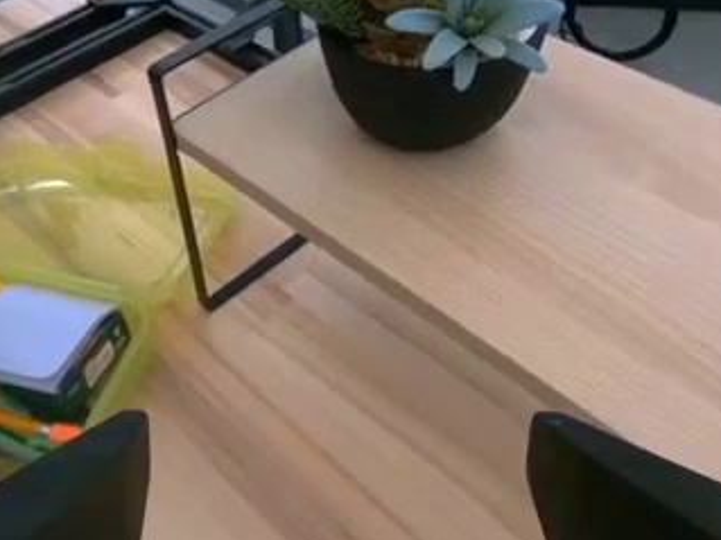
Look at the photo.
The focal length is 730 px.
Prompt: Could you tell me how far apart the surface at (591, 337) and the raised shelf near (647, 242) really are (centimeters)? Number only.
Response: 6.0

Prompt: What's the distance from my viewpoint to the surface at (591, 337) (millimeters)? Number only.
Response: 289

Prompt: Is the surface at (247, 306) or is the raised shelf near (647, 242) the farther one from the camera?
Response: surface at (247, 306)

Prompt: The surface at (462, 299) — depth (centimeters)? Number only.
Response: 30.2

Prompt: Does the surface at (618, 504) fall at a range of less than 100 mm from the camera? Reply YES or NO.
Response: YES

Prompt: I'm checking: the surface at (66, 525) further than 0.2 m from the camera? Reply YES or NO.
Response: NO

